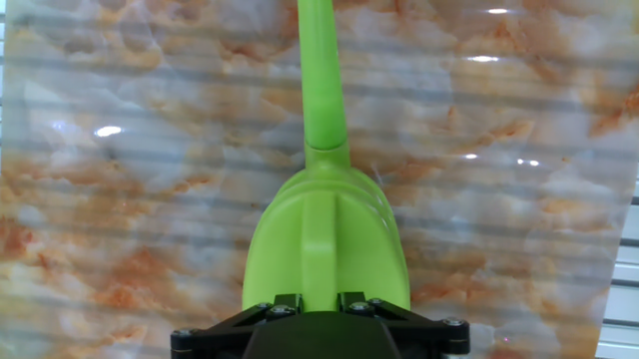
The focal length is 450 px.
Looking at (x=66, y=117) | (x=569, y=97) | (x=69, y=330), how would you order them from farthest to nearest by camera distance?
(x=69, y=330) → (x=66, y=117) → (x=569, y=97)

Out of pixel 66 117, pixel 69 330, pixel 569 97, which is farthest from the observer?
pixel 69 330

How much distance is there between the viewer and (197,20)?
42.3 centimetres

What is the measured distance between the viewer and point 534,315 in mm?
439

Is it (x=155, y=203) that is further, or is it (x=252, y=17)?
(x=155, y=203)

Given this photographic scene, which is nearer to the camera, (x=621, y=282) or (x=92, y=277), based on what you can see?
(x=621, y=282)

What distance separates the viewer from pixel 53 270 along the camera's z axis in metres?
0.466

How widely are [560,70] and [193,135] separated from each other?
0.345m

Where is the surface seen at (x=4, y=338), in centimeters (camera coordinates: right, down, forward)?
(-34.2, 16.4, 48.0)

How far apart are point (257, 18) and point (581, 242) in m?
0.369

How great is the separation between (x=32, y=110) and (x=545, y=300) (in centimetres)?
53.4

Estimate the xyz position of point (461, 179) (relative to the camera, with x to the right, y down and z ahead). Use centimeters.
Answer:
(13.0, -0.6, 42.6)

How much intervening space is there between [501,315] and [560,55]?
0.816ft

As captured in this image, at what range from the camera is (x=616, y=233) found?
1.391 ft

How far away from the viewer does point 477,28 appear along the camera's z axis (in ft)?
1.329

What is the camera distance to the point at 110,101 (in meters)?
0.439

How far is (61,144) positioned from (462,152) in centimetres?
39.0

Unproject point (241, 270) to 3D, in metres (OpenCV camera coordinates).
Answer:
(-0.083, 0.085, 0.453)

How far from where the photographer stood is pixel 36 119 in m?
0.447

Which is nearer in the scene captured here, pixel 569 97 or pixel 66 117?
pixel 569 97

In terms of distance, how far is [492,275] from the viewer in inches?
17.19

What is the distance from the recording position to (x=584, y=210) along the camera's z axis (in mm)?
422

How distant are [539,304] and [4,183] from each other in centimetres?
54.5
